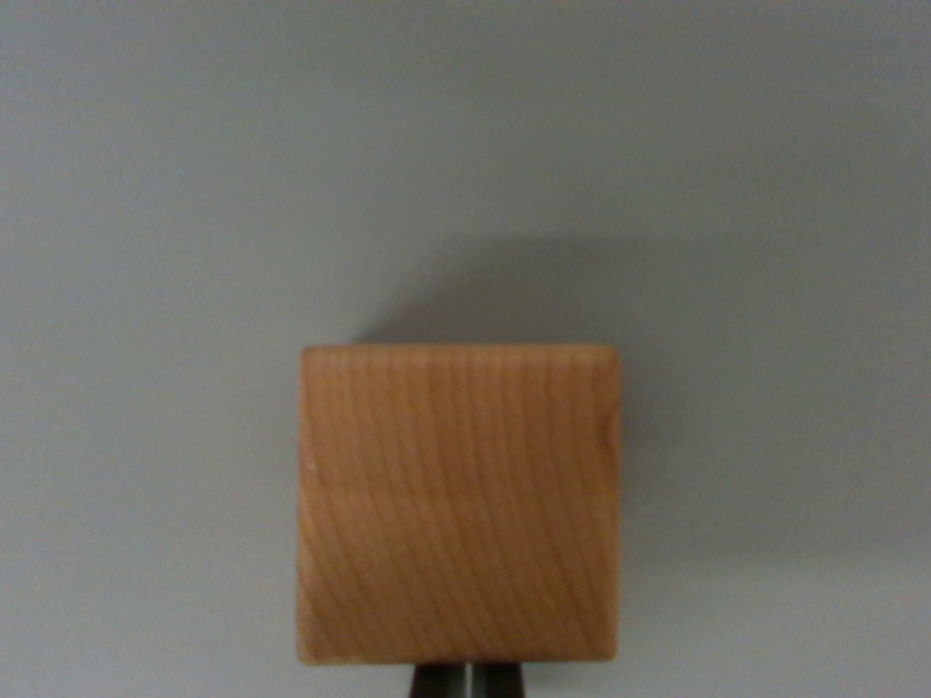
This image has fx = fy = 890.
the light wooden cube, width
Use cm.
4.3 centimeters

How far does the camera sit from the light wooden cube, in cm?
11.8 centimeters

